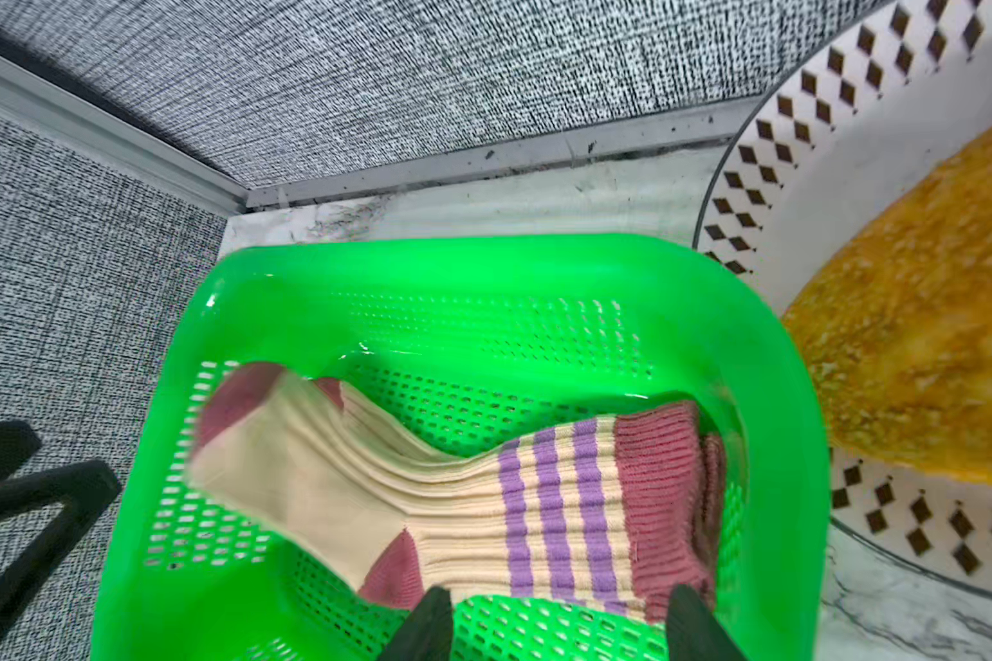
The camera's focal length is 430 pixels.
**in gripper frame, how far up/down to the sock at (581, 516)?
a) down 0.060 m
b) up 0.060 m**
a

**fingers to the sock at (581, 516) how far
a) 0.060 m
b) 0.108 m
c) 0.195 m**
b

